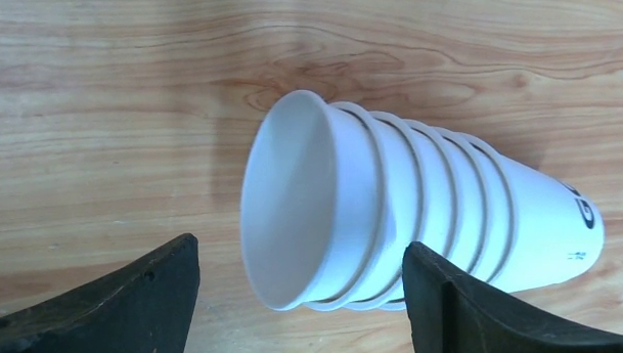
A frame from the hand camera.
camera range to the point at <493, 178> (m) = 0.204
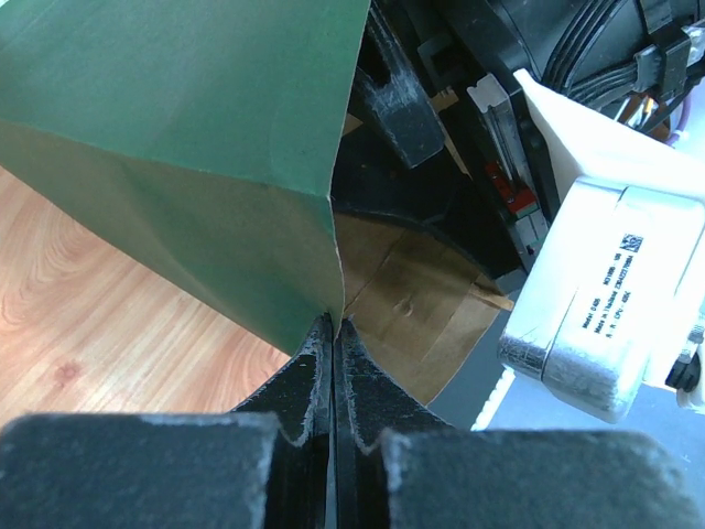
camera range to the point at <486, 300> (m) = 0.191
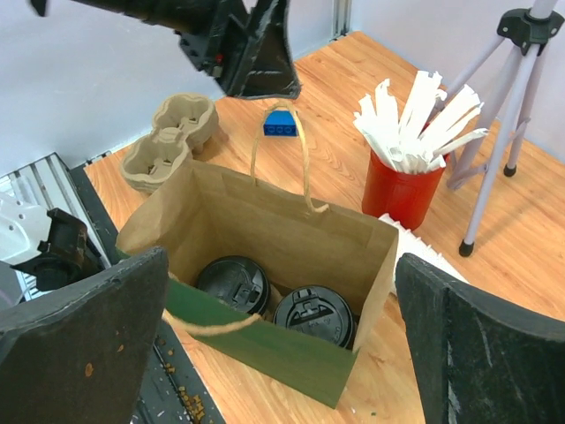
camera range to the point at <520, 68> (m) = 0.404
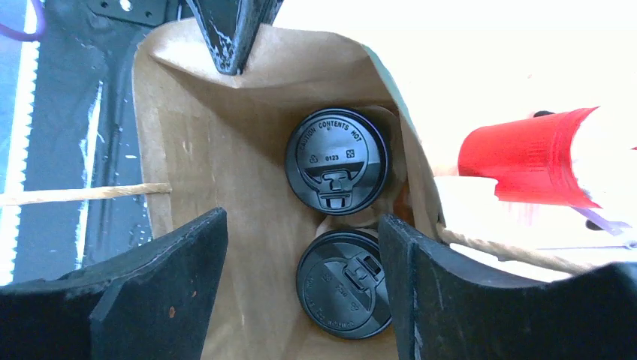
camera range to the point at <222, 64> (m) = 0.139
